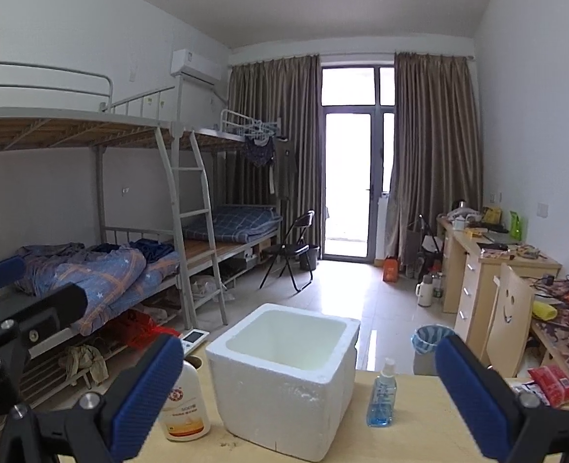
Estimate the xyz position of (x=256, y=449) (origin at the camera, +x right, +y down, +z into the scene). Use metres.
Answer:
(-0.048, 0.315, 0.355)

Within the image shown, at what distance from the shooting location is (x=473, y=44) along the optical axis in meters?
2.69

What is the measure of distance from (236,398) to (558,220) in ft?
6.25

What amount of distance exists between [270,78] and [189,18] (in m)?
1.37

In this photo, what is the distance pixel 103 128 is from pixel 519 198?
299.4 centimetres

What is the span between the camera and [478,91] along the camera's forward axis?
2771 millimetres

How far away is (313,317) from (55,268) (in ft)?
4.67

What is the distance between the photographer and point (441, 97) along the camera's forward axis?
294.6cm

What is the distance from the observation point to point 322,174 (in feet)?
12.09

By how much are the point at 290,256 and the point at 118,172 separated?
187.6cm

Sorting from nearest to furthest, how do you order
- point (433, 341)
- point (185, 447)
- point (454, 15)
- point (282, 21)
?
point (185, 447) < point (433, 341) < point (454, 15) < point (282, 21)

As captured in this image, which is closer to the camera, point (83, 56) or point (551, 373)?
point (551, 373)

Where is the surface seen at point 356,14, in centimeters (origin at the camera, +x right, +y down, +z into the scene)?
(76.8, -253.2, 274.2)

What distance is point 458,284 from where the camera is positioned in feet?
7.12

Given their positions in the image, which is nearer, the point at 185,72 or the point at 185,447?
the point at 185,447

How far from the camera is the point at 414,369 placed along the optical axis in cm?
148.7

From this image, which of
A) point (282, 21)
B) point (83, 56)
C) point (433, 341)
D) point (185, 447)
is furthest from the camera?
point (282, 21)

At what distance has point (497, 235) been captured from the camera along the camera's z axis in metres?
1.93

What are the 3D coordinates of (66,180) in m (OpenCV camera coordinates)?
(-1.780, -0.437, 1.947)

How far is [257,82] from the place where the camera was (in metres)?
3.73

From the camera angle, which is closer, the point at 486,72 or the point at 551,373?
the point at 551,373

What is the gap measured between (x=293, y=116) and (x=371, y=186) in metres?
1.31

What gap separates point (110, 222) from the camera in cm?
244.0
